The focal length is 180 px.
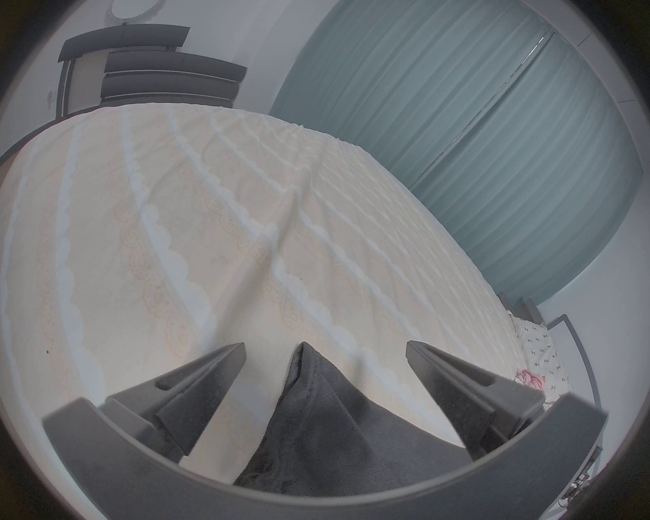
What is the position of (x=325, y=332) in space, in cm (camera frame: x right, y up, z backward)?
(0.1, -5.6, -13.0)

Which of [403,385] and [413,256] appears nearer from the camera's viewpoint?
[403,385]

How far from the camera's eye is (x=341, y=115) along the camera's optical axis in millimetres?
1347

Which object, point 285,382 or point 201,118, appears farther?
point 201,118

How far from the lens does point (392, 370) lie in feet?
0.462

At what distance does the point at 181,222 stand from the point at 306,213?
13.7 centimetres

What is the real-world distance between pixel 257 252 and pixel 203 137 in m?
0.230

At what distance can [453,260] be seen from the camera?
21.10 inches

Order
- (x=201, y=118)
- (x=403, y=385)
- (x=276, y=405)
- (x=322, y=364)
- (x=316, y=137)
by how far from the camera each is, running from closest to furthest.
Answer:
1. (x=276, y=405)
2. (x=322, y=364)
3. (x=403, y=385)
4. (x=201, y=118)
5. (x=316, y=137)

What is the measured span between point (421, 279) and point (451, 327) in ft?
0.334

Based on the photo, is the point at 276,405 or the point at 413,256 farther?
the point at 413,256

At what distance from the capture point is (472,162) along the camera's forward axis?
98.8cm

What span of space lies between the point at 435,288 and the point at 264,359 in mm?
321

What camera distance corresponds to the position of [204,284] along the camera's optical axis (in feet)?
0.330

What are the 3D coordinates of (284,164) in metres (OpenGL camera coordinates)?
(-0.067, 0.164, -0.273)

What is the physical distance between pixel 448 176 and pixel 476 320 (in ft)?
4.148

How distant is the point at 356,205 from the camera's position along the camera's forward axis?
31.7 centimetres

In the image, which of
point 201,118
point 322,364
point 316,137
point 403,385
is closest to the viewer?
point 322,364

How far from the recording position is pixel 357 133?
1.350 m

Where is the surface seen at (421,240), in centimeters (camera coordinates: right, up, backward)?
(25.9, 5.1, -43.0)

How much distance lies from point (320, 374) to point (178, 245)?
132 mm

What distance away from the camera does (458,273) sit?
0.485 meters

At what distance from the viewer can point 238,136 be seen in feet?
0.836
